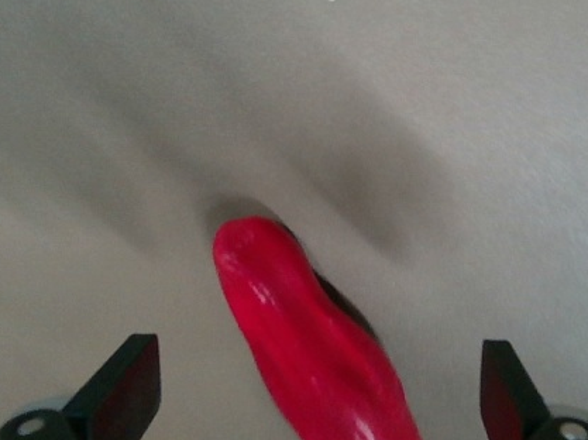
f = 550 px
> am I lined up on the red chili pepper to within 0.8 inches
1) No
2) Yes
2
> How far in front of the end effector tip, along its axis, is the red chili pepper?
0.5 inches
